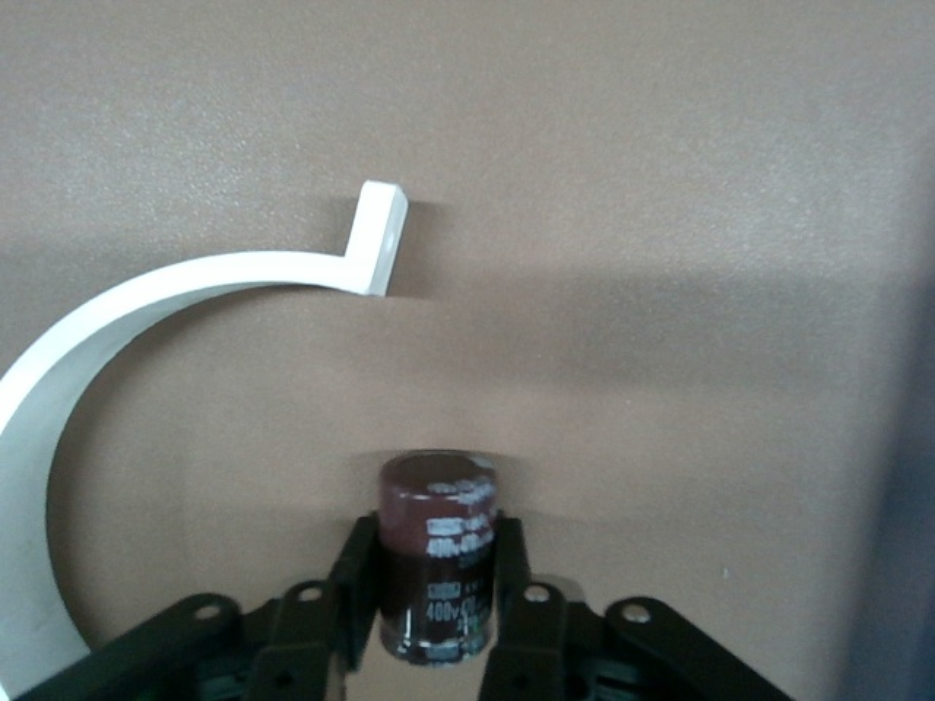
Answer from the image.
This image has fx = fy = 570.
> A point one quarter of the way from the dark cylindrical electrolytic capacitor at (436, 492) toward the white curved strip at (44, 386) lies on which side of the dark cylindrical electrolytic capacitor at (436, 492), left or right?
left
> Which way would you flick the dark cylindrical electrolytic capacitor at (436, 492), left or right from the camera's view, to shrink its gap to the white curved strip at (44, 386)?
left
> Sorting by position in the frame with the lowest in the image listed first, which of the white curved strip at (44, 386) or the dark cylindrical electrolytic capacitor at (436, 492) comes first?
the dark cylindrical electrolytic capacitor
